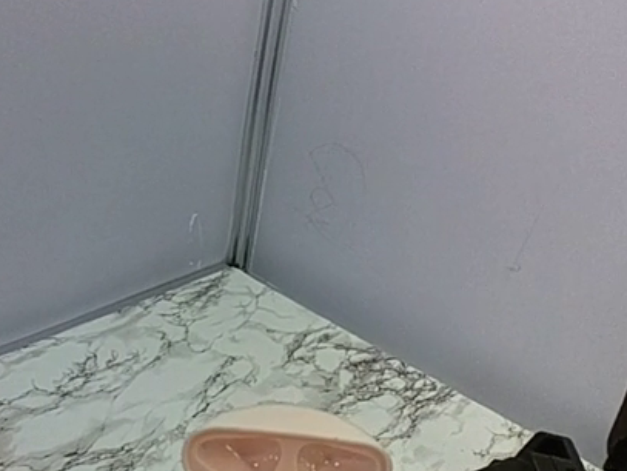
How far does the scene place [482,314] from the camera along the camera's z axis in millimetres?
691

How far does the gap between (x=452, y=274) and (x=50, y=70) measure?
0.580m

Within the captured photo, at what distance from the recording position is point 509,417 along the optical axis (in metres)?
0.692

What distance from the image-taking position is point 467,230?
68.1cm

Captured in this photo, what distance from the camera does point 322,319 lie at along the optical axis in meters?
0.781

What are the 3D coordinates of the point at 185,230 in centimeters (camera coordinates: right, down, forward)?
(-20.2, -0.9, 80.8)

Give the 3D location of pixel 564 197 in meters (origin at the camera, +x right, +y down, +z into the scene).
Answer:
(0.310, -0.048, 0.592)

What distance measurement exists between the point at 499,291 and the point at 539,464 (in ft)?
1.852

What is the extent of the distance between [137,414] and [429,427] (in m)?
0.346

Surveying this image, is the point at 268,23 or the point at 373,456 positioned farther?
the point at 268,23

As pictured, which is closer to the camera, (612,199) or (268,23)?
(612,199)

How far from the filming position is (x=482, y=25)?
0.602 meters

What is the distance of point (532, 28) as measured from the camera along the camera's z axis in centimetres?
56.7

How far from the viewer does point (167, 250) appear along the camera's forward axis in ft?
2.585

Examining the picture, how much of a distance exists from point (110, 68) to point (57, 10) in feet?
0.352

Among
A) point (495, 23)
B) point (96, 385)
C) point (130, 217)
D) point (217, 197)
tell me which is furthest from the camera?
point (217, 197)

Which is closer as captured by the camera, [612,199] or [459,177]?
[612,199]

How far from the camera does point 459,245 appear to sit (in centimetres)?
69.1

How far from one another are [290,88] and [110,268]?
39.1cm

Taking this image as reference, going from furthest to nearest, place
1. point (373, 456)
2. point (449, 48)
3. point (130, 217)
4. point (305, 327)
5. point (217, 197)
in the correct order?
point (217, 197)
point (305, 327)
point (130, 217)
point (449, 48)
point (373, 456)

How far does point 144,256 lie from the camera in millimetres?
751

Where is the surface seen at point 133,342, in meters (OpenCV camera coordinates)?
(-0.234, 0.139, 0.640)

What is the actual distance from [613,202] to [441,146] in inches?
9.38
